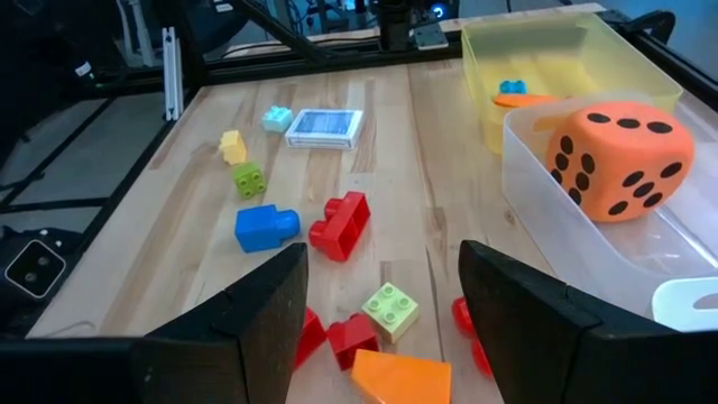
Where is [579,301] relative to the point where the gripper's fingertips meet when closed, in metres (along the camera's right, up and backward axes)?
(0.031, 0.000, 0.041)

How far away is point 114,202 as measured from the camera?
1.470ft

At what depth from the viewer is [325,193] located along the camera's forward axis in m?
0.41

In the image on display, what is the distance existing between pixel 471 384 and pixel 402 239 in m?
0.14

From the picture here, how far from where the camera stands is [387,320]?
0.884 feet

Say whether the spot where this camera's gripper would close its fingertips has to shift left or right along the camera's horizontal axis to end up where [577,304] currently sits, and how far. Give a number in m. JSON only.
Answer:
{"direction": "right", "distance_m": 0.030}

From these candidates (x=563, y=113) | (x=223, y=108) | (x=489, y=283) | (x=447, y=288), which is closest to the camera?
(x=489, y=283)

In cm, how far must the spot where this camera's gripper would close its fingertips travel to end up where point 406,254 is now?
23.4

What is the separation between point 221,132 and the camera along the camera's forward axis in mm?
540

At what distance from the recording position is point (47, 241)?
356 mm

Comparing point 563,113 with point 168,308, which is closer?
point 168,308

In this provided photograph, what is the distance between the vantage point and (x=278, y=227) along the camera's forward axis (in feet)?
1.14

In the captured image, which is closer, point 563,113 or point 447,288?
point 447,288

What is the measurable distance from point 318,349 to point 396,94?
0.40 m

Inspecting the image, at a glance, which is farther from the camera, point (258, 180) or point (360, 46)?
point (360, 46)

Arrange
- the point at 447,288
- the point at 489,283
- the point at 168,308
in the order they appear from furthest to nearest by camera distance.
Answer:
the point at 168,308 → the point at 447,288 → the point at 489,283

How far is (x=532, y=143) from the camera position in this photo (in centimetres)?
36.0

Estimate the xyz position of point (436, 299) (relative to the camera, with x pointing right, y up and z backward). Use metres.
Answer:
(0.066, -0.082, -0.301)

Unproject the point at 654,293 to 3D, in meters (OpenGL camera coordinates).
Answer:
(0.162, -0.051, -0.196)

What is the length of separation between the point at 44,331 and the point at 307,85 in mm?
472

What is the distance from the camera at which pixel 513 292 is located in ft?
0.25

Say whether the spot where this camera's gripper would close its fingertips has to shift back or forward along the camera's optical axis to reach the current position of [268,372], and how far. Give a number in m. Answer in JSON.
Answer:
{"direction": "back", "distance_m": 0.038}

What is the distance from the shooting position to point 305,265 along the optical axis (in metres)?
0.10

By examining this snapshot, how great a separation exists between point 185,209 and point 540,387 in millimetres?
426

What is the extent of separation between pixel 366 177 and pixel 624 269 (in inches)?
10.50

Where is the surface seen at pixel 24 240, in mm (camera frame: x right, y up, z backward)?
(-313, -38, -339)

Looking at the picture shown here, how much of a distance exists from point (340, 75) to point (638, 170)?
0.47 metres
